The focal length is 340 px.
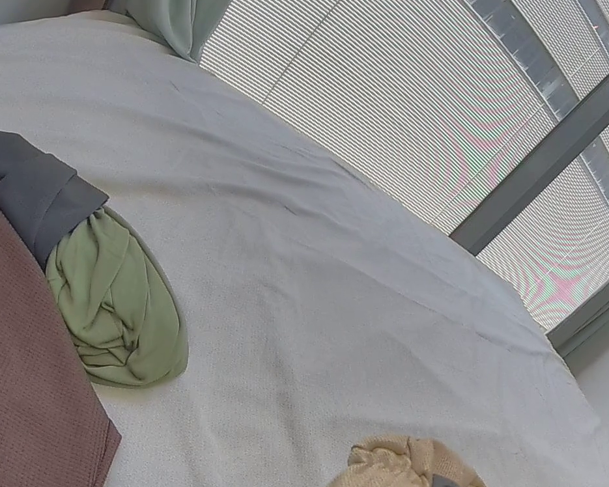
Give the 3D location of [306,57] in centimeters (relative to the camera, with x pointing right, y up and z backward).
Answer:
(-2.1, 60.0, -107.2)

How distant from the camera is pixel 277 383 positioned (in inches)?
11.47

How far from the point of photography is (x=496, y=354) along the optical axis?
63.3cm

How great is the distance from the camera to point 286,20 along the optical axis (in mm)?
1005

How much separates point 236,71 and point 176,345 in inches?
41.20

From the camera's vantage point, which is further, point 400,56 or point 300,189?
point 400,56

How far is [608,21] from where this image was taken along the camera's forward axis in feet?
3.02

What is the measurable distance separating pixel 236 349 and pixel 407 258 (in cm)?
55.1

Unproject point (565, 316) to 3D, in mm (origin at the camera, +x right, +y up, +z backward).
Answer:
(1547, -403, -1583)

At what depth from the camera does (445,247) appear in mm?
1127

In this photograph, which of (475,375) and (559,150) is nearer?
(475,375)

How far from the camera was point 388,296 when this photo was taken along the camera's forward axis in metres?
0.55

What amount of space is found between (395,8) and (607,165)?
1165 mm

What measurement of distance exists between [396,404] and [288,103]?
1.05 m

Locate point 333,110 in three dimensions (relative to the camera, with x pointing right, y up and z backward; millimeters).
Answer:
(81, 462, -1170)

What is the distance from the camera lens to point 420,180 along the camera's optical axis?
1332 mm

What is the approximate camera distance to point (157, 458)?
0.630 ft

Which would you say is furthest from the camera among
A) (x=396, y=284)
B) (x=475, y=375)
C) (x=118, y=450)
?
(x=396, y=284)

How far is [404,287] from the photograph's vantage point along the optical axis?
0.61 meters

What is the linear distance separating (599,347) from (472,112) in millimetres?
1572

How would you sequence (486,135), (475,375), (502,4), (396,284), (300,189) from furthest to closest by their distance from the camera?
(486,135) → (502,4) → (300,189) → (396,284) → (475,375)

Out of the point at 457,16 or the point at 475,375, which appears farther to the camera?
the point at 457,16

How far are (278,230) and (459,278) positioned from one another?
642 millimetres
